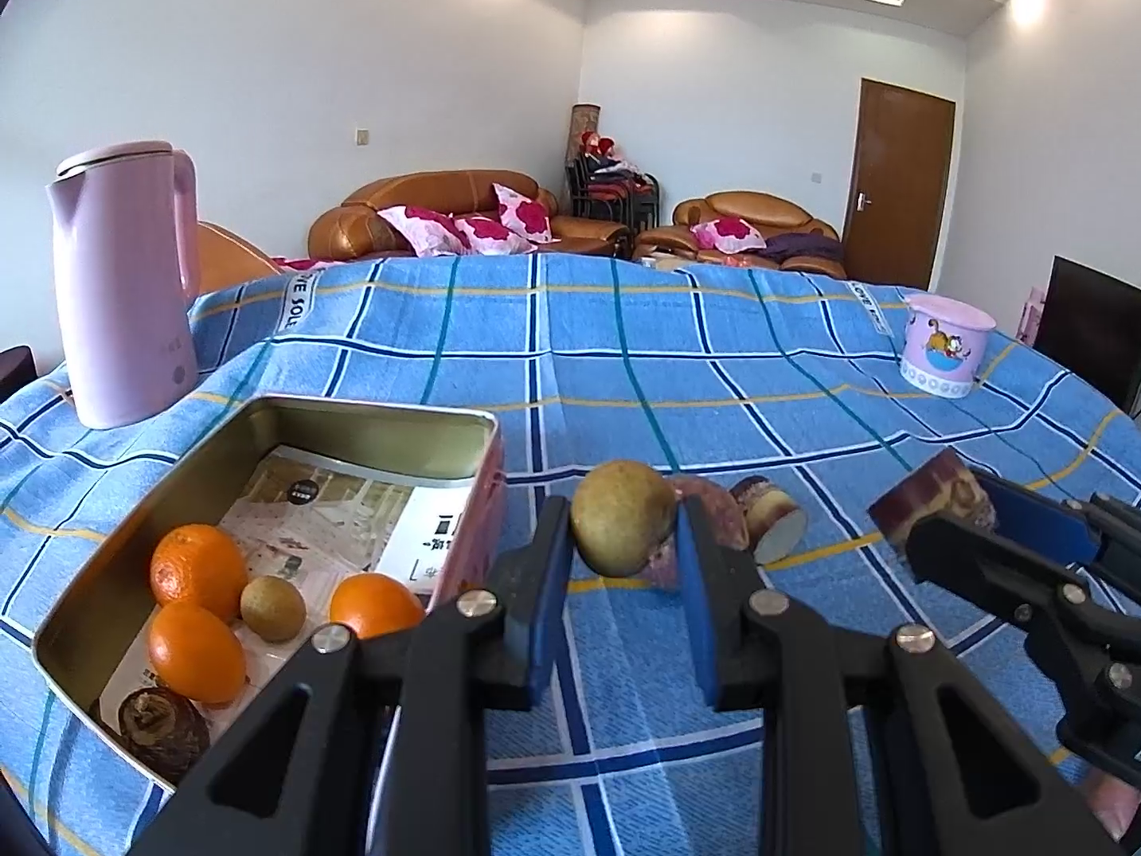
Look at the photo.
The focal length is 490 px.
**Question:** Imagine the robot picked up the blue checked cloth near (718,373) and placed it at the kiwi-like fruit near (621,506). Would it have moved the object closer to the camera or farther from the camera?
**Answer:** closer

**Question:** In the robot's view, is the kiwi-like fruit near (621,506) narrower than 5 centimeters? Answer yes or no.
**Answer:** yes

**Question:** Up or down in the image: which way must the kiwi-like fruit near (621,506) move to reach the blue checked cloth near (718,373)?
**Answer:** up

